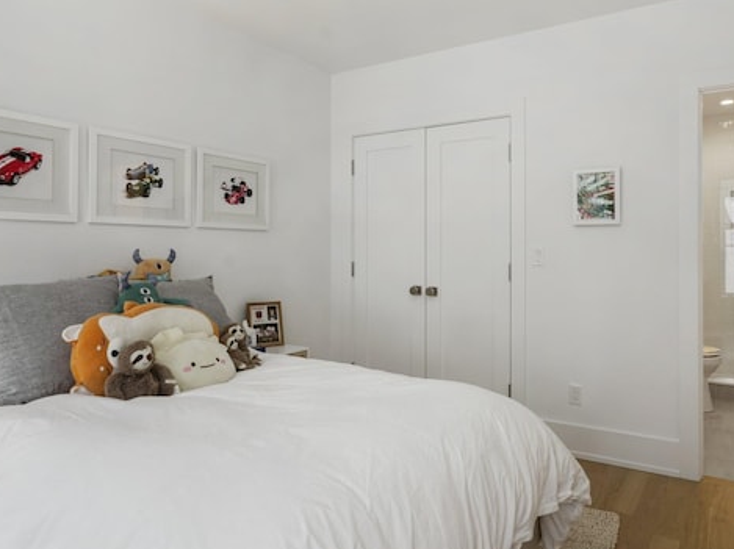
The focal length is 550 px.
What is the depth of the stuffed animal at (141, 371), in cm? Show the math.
Endpoints: (105, 386), (177, 386)
Physical span ≈ 25.9 cm
Apparent span = 177 - 105 = 72 px
Distance from the camera = focal length · physical span / apparent span = 550 · 25.9 / 72 = 197.8 cm
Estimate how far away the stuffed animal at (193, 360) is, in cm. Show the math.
Endpoints: (156, 360), (232, 360)
Physical span ≈ 29.8 cm
Apparent span = 232 - 156 = 76 px
Distance from the camera = focal length · physical span / apparent span = 550 · 29.8 / 76 = 215.7 cm
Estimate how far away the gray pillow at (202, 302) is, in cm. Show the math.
Endpoints: (159, 282), (230, 324)
Physical span ≈ 39.5 cm
Apparent span = √((230 - 159)² + (324 - 282)²) = 82 px
Distance from the camera = focal length · physical span / apparent span = 550 · 39.5 / 82 = 264.9 cm
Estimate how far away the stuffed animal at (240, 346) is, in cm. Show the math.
Endpoints: (233, 323), (246, 370)
Physical span ≈ 22.5 cm
Apparent span = √((246 - 233)² + (370 - 323)²) = 49 px
Distance from the camera = focal length · physical span / apparent span = 550 · 22.5 / 49 = 252.6 cm
